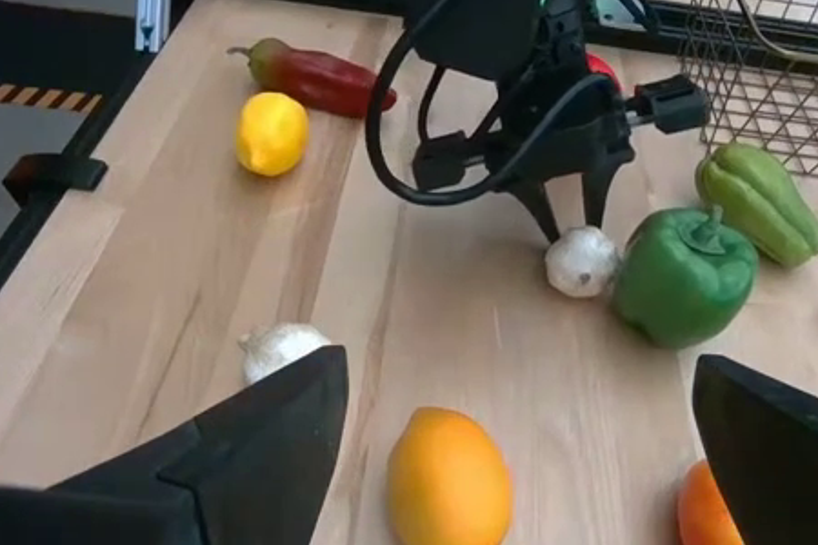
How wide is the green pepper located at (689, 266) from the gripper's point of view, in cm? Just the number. 7.2
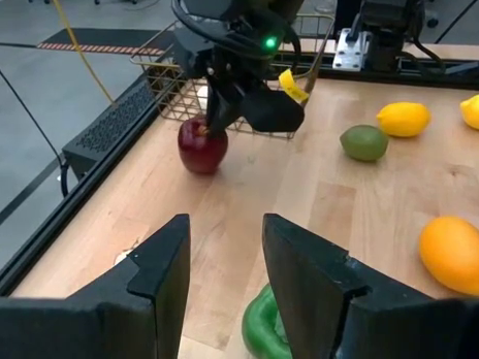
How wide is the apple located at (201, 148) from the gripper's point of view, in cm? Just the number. 7.0
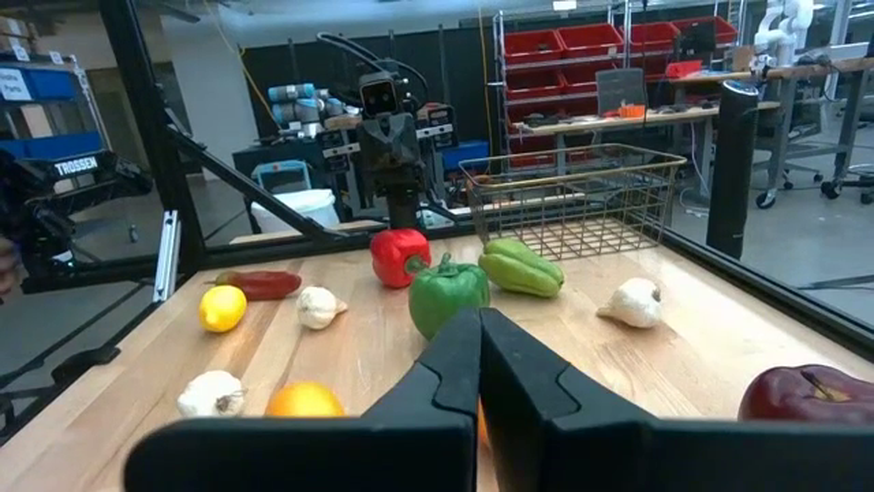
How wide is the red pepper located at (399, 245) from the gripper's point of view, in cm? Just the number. 7.3
